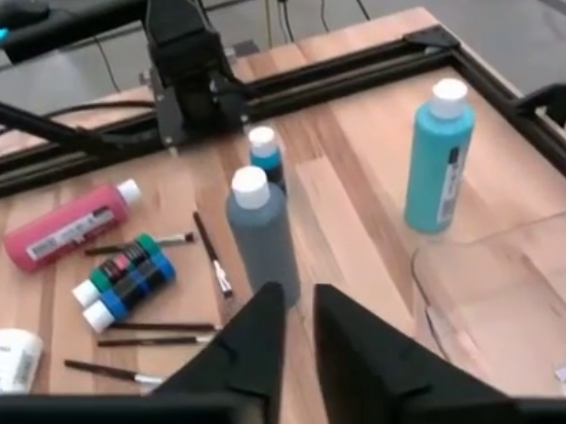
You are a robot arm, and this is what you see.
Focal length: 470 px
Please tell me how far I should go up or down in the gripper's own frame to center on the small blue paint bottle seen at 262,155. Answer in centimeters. Down by 5 cm.
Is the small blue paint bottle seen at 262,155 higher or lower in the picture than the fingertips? Higher.
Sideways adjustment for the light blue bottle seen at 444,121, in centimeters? Right by 15 cm.
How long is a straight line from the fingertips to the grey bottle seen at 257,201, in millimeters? 250 mm.
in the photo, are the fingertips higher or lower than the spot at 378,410 Higher.
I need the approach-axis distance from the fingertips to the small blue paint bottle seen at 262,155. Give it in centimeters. 39 cm.
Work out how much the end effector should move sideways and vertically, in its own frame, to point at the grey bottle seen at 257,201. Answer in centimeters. Left by 1 cm; down by 5 cm.
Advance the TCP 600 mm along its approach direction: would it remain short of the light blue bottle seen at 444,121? No.
